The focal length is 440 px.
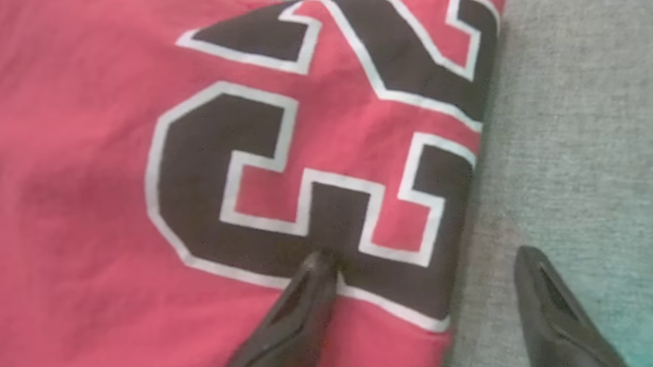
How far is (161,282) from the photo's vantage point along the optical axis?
0.110m

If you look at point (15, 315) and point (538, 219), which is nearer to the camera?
point (538, 219)

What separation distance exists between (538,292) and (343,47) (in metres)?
0.071

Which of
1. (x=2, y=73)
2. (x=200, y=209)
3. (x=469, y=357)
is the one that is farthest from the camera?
(x=2, y=73)

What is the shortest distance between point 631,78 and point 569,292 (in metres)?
0.061

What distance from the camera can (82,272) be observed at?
114 mm

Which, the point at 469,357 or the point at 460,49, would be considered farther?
the point at 460,49

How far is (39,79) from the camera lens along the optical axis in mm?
135

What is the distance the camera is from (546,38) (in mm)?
121

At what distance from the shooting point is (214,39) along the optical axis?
11.1 centimetres

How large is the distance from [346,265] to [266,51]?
0.170 ft

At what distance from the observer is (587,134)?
100 mm

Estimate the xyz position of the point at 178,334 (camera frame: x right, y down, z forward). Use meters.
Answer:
(-0.033, 0.034, 0.104)

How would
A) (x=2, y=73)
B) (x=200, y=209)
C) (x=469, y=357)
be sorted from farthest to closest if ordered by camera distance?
(x=2, y=73), (x=200, y=209), (x=469, y=357)

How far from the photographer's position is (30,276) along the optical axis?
11.9 centimetres

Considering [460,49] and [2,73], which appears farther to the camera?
[2,73]

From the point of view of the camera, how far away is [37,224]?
0.391 feet

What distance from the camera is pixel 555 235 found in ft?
0.300

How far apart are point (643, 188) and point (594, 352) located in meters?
0.043

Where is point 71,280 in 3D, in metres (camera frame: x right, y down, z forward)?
(-0.059, 0.023, 0.114)

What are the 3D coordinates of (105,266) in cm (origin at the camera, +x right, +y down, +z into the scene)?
(-5.1, 2.0, 11.4)

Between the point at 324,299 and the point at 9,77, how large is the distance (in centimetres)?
11.2

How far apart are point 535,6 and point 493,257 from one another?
8.2 centimetres
